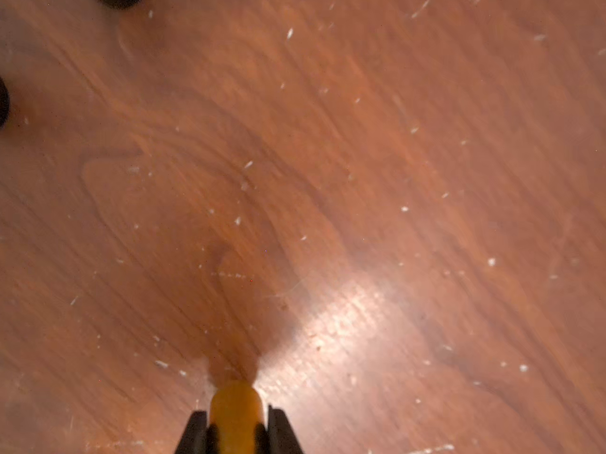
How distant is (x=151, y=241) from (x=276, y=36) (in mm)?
74

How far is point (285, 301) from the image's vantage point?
0.373ft

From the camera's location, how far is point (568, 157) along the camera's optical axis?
0.127 metres

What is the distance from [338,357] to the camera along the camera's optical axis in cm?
12.1

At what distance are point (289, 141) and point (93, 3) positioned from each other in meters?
0.071

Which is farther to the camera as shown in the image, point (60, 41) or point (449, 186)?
point (449, 186)

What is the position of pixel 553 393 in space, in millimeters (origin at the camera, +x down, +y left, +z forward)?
(61, -94, 142)

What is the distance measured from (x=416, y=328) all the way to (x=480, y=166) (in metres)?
0.057

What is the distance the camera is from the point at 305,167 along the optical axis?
4.27 inches

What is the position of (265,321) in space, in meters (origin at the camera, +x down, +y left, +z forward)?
(0.032, 0.014, 0.113)

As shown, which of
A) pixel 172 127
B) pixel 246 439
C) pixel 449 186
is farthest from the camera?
pixel 449 186

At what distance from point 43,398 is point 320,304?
10.9cm

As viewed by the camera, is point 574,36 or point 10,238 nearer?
point 10,238

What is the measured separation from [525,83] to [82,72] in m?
0.141

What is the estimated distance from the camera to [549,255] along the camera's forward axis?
132 mm

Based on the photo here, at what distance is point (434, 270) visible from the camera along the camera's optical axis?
12.4 centimetres

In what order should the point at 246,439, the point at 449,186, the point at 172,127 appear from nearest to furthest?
the point at 246,439, the point at 172,127, the point at 449,186

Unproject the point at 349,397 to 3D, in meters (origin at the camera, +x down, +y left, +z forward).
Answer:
(0.061, -0.016, 0.124)

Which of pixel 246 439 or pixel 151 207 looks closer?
pixel 246 439

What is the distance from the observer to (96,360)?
0.102m

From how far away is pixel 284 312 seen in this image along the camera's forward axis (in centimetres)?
11.4

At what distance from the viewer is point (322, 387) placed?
0.121m

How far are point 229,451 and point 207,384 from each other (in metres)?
0.046
